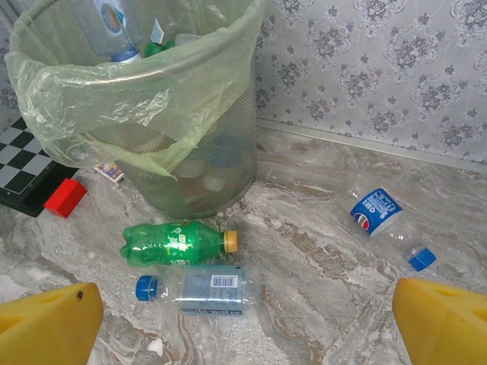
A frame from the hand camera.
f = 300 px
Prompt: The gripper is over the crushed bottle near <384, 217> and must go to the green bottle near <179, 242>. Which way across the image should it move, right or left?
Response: left

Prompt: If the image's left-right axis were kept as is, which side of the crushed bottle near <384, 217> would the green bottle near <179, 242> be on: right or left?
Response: left

